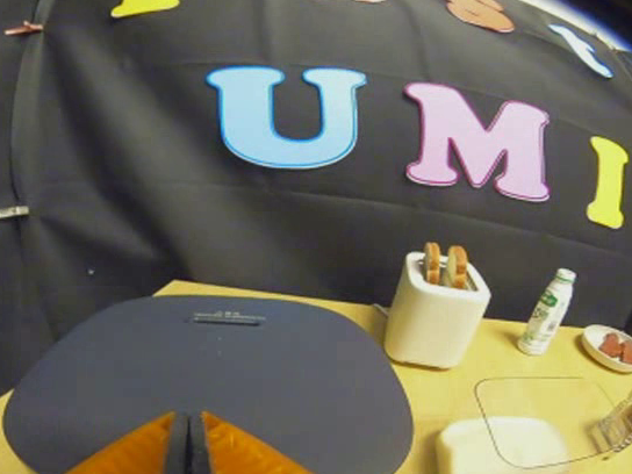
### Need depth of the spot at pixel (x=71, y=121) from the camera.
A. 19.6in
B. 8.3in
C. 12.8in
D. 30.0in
D. 30.0in

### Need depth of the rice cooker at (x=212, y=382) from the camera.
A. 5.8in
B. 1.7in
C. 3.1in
A. 5.8in

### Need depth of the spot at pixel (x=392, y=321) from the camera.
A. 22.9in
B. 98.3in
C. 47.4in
A. 22.9in

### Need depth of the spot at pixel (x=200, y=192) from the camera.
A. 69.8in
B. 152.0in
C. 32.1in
C. 32.1in

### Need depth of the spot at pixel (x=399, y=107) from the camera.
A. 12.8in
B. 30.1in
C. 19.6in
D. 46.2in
B. 30.1in

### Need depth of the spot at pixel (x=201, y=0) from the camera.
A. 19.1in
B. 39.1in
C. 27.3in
C. 27.3in

